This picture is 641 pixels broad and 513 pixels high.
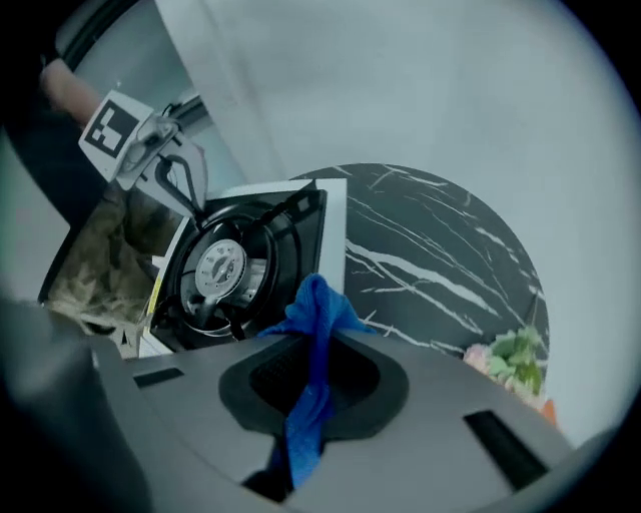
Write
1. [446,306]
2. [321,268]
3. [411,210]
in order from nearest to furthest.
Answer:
[321,268] → [446,306] → [411,210]

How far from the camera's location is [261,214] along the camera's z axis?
0.163 meters

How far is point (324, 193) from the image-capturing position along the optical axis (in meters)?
0.168

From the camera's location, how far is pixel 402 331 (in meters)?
0.170

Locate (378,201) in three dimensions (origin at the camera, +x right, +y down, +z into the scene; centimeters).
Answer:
(10.5, -9.3, 26.1)

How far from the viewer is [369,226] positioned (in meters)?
0.241

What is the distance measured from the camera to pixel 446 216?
0.759 feet

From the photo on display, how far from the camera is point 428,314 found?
173mm

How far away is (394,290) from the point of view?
0.194 metres

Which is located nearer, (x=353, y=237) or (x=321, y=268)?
(x=321, y=268)

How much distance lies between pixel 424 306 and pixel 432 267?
6.1 centimetres

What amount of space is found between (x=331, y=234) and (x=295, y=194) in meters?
0.063

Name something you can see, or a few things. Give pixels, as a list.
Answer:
- blue cloth (316,311)

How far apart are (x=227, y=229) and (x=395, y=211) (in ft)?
0.858

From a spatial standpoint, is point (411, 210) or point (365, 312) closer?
point (365, 312)

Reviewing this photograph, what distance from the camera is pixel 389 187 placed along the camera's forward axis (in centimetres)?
27.4

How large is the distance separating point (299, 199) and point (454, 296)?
0.252 meters

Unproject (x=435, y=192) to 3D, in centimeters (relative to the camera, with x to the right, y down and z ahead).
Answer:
(23.6, -12.3, 25.7)
